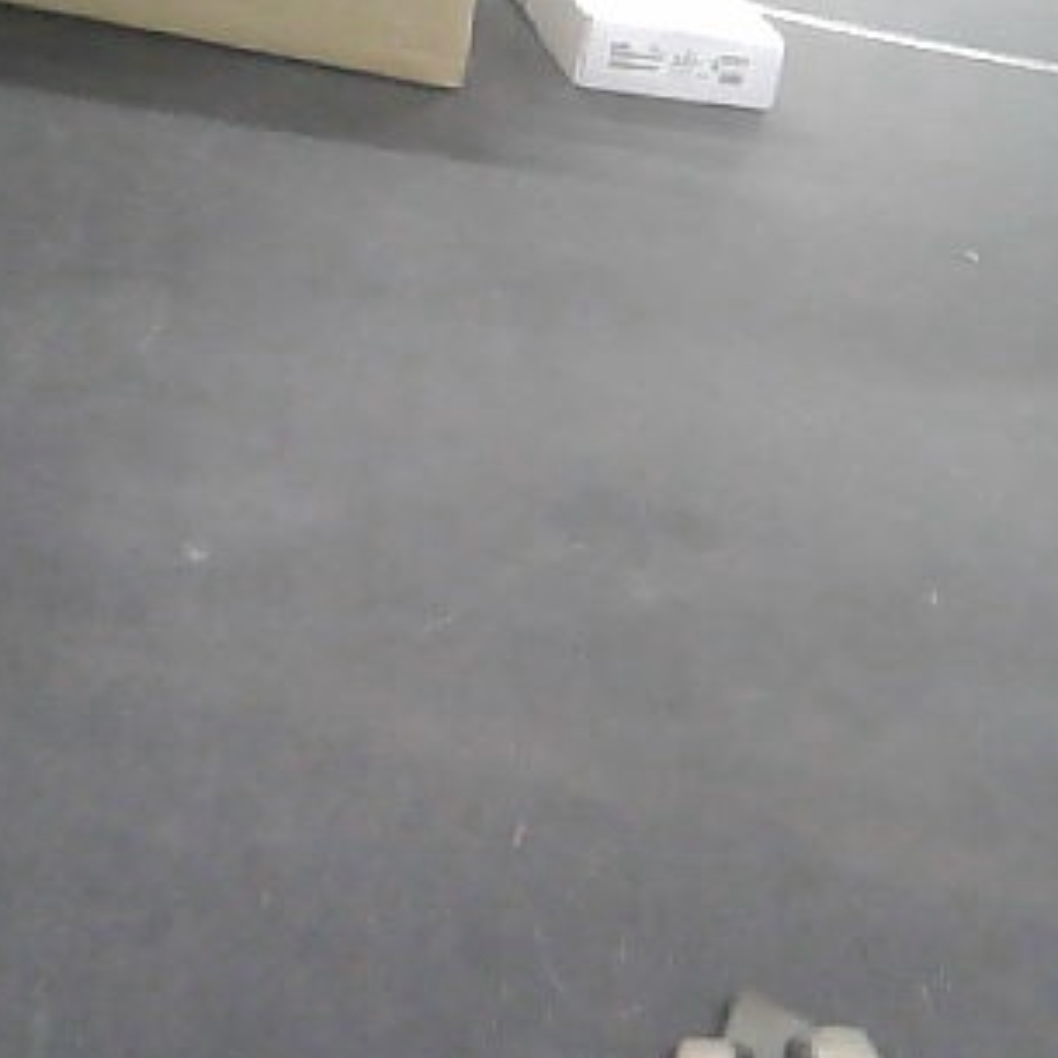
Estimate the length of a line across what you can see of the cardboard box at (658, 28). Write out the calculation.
True span ≈ 18.0 cm
Opposite edges: (523, 13), (782, 43)
Span in pixels = √((782 − 523)² + (43 − 13)²) = 261 px
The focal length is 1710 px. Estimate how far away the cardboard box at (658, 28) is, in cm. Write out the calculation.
Depth = focal length × true span ÷ span in pixels = 1710 × 18.0 ÷ 261 = 117.9 cm
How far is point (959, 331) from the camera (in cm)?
91.6
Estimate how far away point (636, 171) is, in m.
0.99
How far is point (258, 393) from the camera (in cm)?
67.8
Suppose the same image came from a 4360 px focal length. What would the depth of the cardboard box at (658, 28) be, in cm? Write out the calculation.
Depth = focal length × true span ÷ span in pixels = 4360 × 18.0 ÷ 261 = 300.7 cm
